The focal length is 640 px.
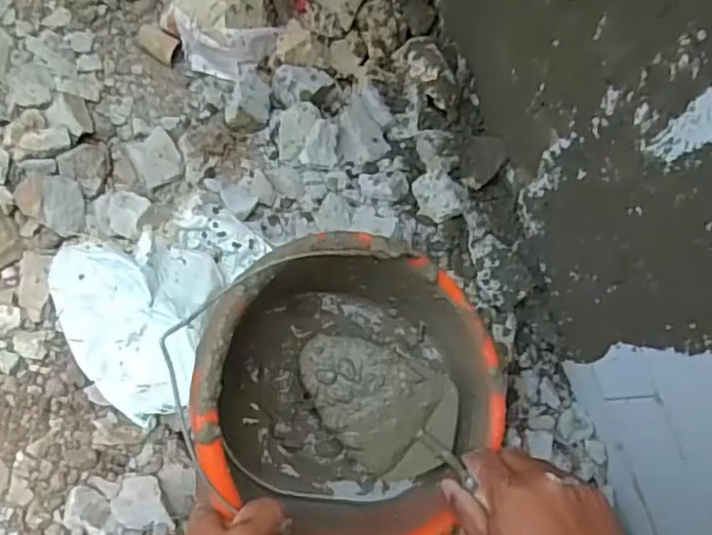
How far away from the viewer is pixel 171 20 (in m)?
1.511

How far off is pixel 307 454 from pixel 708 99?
0.720m

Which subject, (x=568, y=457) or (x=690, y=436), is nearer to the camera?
(x=690, y=436)

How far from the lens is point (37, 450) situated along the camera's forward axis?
1.221 meters

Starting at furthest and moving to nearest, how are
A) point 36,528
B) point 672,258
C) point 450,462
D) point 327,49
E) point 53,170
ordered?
point 327,49, point 53,170, point 36,528, point 672,258, point 450,462

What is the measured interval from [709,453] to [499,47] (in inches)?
35.02

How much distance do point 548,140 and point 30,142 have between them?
1096mm

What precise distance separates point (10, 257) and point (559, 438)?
1.291m

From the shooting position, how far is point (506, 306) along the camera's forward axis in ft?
4.782

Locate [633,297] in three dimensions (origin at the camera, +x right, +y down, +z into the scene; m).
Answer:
(0.509, 0.057, 1.189)

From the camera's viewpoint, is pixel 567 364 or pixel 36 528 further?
pixel 567 364

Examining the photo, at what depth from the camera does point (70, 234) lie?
137.7 centimetres

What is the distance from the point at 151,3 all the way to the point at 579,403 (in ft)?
4.587

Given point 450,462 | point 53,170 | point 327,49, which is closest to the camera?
point 450,462

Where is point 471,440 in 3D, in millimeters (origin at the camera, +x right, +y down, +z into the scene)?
(93, 140, 509)

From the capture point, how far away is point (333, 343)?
483 mm

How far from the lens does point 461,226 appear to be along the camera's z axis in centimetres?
149.5

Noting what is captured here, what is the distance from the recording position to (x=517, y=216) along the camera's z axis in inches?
59.58

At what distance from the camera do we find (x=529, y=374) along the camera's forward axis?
1477mm

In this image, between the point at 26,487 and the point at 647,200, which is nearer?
the point at 647,200

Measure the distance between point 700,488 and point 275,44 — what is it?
4.140 ft

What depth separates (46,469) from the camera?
1210 millimetres

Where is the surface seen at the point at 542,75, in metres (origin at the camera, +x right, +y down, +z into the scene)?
(0.358, -0.366, 1.264)
